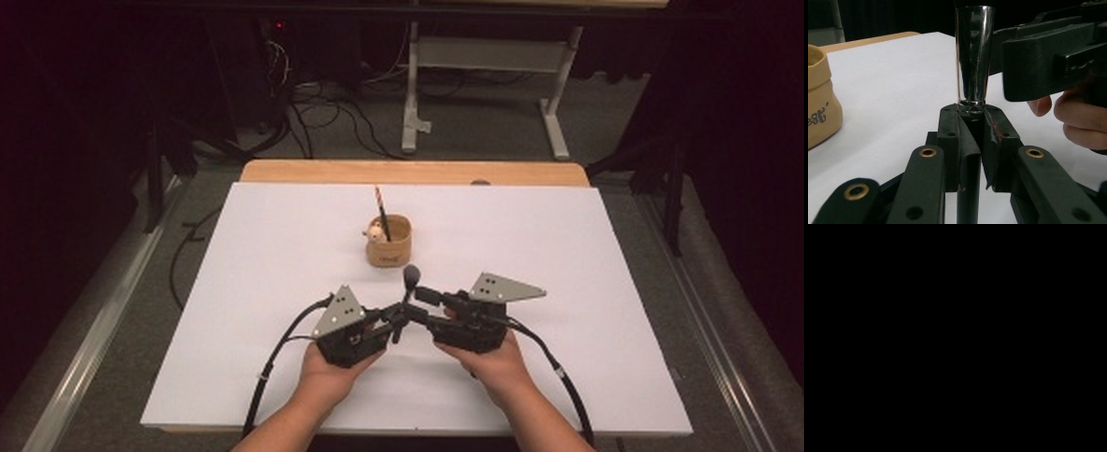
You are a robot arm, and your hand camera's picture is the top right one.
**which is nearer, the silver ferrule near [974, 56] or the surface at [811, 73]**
the silver ferrule near [974, 56]

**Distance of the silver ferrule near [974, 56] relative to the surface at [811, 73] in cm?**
~14.0 centimetres

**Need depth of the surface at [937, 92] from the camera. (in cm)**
~30.0 centimetres

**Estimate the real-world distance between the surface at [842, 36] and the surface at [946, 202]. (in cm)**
~172.8 centimetres

